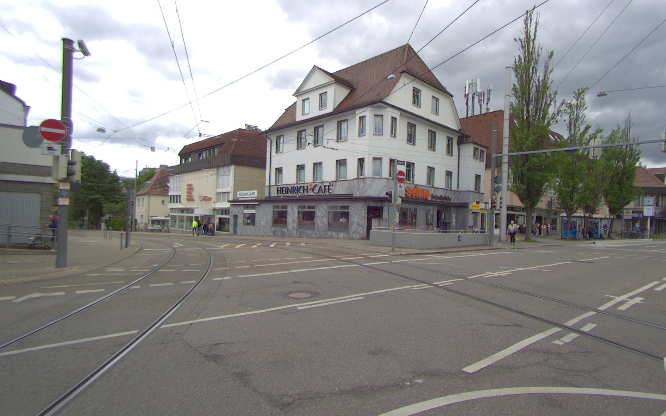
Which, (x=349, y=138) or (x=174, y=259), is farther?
(x=349, y=138)

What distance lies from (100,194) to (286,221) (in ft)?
213

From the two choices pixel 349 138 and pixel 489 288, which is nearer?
pixel 489 288

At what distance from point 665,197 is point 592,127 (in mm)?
43135

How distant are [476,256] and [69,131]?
45.3 feet

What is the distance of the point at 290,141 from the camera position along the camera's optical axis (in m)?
33.2

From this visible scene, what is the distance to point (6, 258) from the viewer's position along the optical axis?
10270 mm

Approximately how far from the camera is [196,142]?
52.1 m

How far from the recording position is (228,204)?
1638 inches

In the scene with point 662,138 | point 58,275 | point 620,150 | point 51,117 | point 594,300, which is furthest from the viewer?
point 620,150

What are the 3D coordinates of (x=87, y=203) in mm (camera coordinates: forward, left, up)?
(78314, 53373, 872)

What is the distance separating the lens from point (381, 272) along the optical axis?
942cm

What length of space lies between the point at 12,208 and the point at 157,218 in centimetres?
4730

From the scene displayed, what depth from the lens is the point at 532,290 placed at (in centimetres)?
740

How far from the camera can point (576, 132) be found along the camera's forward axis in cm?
3473

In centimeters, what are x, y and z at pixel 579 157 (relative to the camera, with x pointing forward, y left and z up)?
(3530, -2377, 474)

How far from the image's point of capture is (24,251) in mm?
12248

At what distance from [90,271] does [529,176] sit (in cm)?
3024

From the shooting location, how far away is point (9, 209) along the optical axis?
16.0m

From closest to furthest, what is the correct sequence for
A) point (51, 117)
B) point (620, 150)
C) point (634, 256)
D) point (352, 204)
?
point (51, 117)
point (634, 256)
point (352, 204)
point (620, 150)

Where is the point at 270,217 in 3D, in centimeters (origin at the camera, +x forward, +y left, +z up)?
(3489, 601, -90)

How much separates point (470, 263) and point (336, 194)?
17383 millimetres
